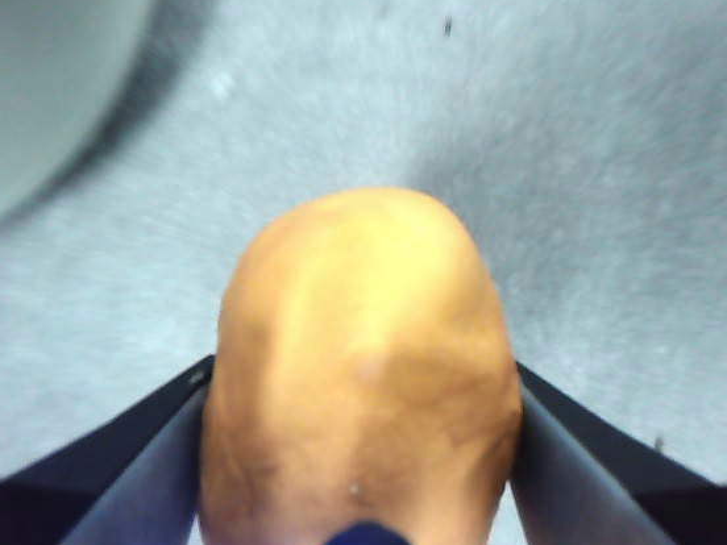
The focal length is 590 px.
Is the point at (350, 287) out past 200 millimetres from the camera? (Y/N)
N.
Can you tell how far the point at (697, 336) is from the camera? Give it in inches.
8.3 inches.
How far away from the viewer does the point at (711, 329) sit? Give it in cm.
21.1 centimetres.
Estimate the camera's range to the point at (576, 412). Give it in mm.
111 millimetres.
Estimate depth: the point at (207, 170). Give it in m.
0.229 metres.
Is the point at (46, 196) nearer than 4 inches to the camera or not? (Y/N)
N.
